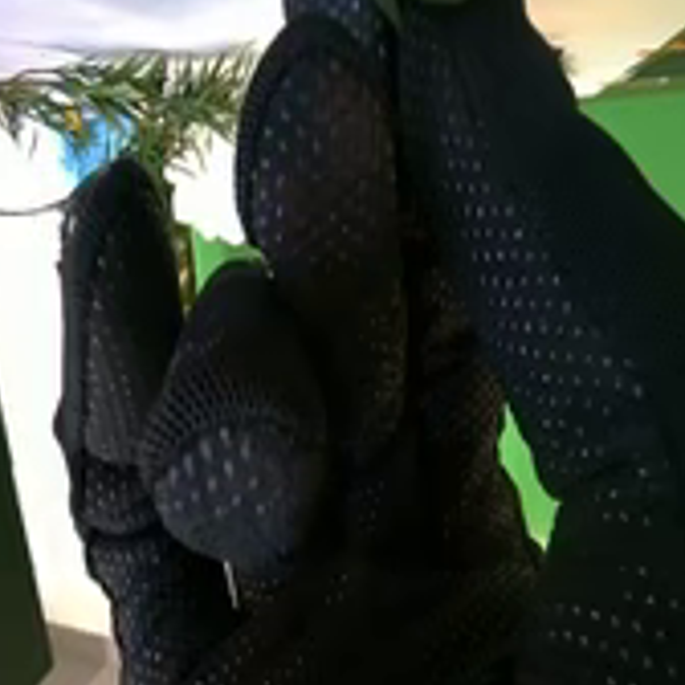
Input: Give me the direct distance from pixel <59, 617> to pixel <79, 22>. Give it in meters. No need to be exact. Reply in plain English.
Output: Roughly 3.2 m.
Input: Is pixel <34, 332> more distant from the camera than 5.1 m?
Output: No.
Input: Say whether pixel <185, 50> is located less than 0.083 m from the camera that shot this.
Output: No.
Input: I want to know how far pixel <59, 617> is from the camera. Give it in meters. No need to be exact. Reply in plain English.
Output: That's 2.7 m.
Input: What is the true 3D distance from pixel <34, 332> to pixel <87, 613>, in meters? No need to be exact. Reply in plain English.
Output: 0.9 m
